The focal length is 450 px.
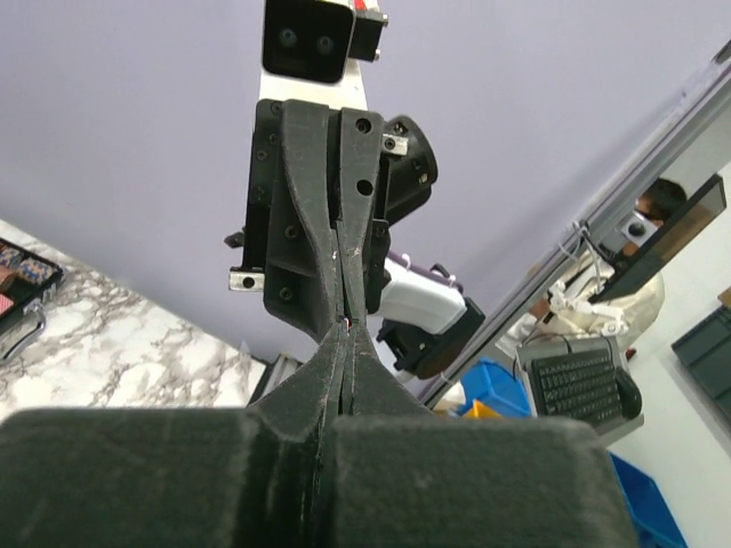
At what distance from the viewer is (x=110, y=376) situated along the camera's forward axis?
0.70 m

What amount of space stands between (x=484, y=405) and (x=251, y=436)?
112.0cm

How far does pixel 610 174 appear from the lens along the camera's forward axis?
678mm

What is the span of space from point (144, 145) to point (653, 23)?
0.79 metres

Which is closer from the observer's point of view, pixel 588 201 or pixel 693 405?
pixel 588 201

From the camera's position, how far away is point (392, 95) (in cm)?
66.6

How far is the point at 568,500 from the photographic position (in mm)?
29

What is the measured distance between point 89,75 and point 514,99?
0.67 metres

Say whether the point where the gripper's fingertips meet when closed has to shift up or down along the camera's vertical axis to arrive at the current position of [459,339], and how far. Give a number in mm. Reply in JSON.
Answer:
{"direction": "down", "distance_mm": 54}

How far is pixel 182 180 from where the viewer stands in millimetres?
786

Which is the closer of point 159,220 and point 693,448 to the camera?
point 159,220

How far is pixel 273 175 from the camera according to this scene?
0.22 meters

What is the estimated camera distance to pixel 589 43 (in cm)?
60.2

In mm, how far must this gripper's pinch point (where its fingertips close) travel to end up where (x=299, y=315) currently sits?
58

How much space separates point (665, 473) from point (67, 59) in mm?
2764

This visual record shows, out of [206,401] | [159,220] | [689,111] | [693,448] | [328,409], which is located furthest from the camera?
[693,448]

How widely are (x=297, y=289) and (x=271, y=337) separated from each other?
28.79 inches

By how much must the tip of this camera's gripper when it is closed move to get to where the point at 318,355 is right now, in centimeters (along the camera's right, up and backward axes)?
(-0.6, 0.0, 3.7)

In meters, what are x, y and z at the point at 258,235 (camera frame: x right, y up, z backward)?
(-0.056, 0.022, -0.228)

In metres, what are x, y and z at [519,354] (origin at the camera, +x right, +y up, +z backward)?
(0.226, -0.113, -0.671)

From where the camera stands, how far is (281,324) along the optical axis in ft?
2.97

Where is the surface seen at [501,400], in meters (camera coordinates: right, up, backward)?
(0.322, -0.291, -1.076)

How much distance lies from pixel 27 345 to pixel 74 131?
14.54 inches

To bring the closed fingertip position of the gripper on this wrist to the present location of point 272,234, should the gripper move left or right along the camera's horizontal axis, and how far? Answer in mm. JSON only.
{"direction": "left", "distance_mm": 39}

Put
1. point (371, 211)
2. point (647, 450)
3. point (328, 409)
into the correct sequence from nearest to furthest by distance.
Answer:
point (328, 409) → point (371, 211) → point (647, 450)

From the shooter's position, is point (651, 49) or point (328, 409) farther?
point (651, 49)

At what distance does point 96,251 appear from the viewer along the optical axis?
2.851 feet
